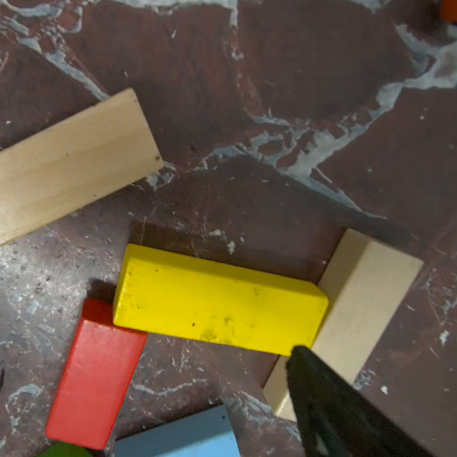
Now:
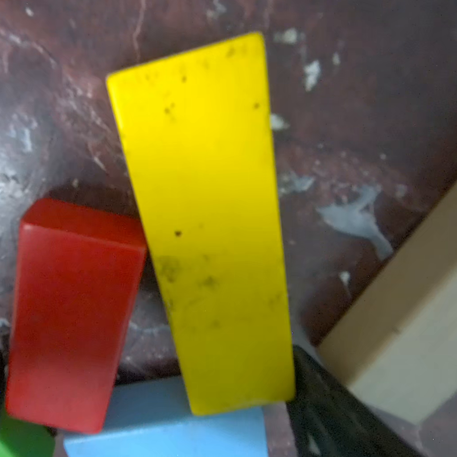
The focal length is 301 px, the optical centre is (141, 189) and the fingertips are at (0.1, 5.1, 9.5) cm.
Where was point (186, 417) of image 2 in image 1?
[195, 443]
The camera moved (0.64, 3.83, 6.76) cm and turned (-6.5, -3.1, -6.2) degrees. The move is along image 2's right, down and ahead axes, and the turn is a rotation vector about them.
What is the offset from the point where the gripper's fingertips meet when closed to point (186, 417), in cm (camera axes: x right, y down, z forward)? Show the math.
In image 1: (195, 443)
Lens distortion: small, but non-square pixels can throw off triangulation
Depth ≈ 8.7 cm
Right of the camera ≈ 1.3 cm
Down from the camera ≈ 6.2 cm
Offset = (right, down, depth) - fingertips = (1.3, 6.2, 8.7) - (0.1, 5.1, 9.5) = (1.2, 1.1, -0.8) cm
Between the fingers? yes
